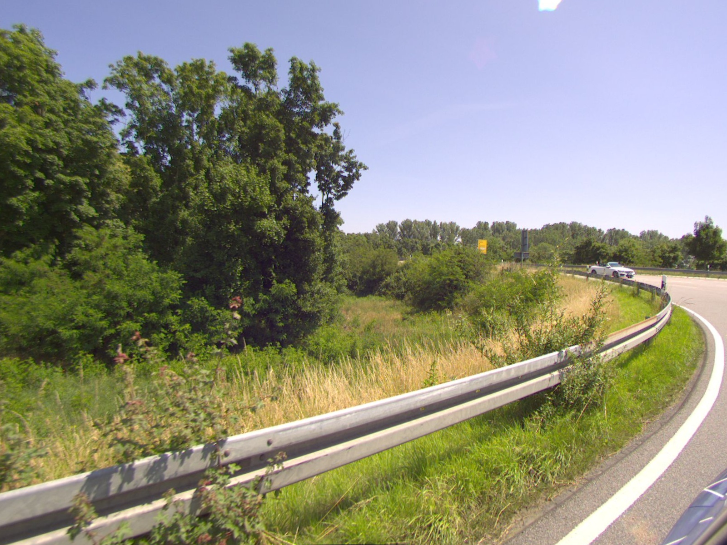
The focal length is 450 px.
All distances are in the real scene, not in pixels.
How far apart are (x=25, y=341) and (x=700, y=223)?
65180 mm

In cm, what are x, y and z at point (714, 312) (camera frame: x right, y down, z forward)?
(1174, 130, 1532)

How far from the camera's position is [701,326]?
11967 mm

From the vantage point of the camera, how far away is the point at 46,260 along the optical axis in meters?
23.2

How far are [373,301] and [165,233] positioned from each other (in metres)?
33.5

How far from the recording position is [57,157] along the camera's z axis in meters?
25.5

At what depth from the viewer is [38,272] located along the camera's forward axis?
74.5 feet

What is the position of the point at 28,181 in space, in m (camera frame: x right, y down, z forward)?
(-18.60, -4.88, 24.73)

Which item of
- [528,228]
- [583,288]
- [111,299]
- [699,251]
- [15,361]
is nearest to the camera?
[15,361]

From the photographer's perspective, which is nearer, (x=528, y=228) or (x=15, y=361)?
(x=15, y=361)

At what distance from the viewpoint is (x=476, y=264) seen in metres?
47.1

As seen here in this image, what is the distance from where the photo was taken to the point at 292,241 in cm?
2537

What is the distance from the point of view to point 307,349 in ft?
86.2

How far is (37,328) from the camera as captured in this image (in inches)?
801

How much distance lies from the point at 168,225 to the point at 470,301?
26.4 metres

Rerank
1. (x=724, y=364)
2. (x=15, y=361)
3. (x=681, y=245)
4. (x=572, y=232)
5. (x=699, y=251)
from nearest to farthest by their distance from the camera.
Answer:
(x=572, y=232) < (x=724, y=364) < (x=15, y=361) < (x=699, y=251) < (x=681, y=245)

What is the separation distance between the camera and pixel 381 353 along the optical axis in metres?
26.0

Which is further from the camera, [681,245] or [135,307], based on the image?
[681,245]

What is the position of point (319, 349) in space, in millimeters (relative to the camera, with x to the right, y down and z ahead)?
(-2435, 4116, 24856)

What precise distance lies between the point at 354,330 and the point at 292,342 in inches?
201

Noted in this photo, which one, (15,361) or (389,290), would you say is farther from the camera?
(389,290)

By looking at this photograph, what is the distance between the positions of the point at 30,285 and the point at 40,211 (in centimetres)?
483

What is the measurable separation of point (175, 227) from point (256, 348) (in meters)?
9.93
